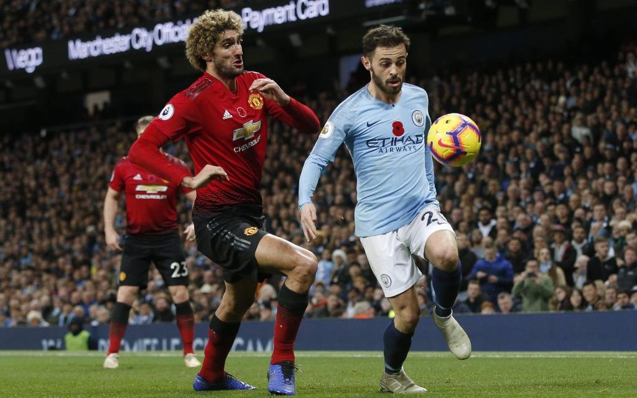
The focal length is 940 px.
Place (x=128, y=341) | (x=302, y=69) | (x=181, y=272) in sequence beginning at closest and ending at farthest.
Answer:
(x=181, y=272)
(x=128, y=341)
(x=302, y=69)

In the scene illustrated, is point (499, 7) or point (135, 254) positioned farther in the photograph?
point (499, 7)

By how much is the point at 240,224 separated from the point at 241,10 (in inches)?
668

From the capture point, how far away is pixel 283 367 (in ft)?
18.8

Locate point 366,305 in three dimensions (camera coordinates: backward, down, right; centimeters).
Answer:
(-1485, 167, 76)

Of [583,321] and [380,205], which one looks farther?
[583,321]

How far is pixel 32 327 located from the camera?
18.2 meters

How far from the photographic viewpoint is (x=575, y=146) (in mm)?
15727

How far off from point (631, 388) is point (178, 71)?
1034 inches

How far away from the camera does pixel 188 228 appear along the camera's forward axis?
23.2 feet

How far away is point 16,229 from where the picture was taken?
26.2 m

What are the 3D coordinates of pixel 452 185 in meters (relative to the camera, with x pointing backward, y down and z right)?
(-16.67, -0.24, 2.37)

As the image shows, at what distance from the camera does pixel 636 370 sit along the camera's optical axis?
24.0ft

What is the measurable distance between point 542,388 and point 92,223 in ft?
64.2

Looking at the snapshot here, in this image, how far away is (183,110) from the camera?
5.99m

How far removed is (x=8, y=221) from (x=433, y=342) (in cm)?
1736

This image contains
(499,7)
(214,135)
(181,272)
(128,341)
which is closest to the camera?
(214,135)

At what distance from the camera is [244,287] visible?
21.0 ft

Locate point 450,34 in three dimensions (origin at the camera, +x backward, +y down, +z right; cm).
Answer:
(-2455, -428, 344)

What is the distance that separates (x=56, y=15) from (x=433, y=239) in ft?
80.2

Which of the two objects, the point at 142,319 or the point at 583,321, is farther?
the point at 142,319

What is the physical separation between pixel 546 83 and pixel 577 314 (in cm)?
760

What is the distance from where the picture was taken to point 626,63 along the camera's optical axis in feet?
57.6
